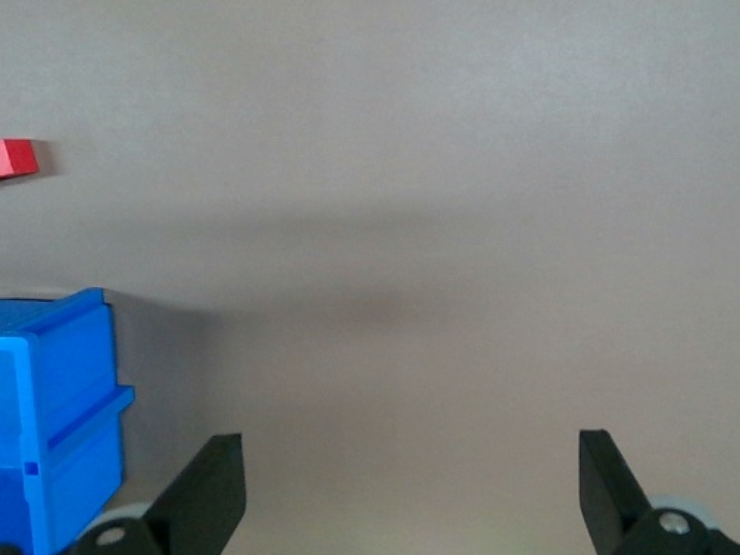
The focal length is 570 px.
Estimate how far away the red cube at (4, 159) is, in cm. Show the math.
True size ~ 3.7 cm
Opposite edges: (1, 140), (7, 176)
Size in the image = sqrt((7 - 1)**2 + (176 - 140)**2) = 36 px
Distance from the camera = focal length * true size / size in the image = 570 * 3.7 / 36 = 58.6 cm
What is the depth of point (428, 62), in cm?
57.4
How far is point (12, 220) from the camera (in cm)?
61.8
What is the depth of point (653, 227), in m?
0.597
